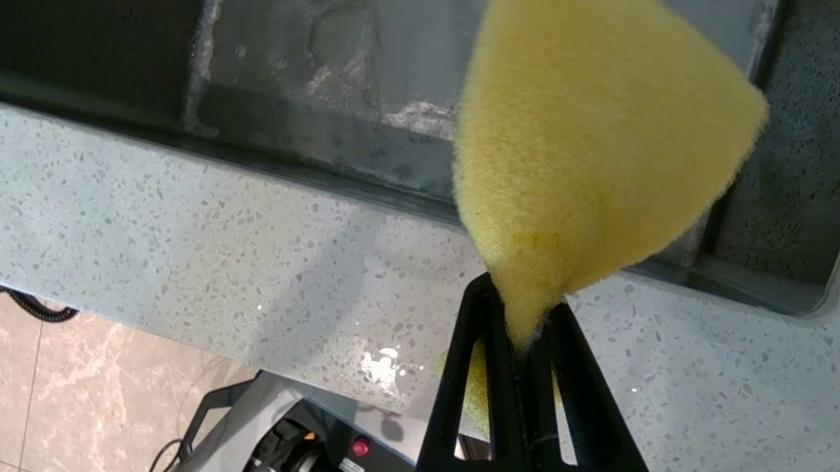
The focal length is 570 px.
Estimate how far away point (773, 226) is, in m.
0.347
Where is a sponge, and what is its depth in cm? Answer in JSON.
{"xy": [609, 123], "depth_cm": 10.2}
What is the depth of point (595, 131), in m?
0.102
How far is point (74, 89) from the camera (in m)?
0.411
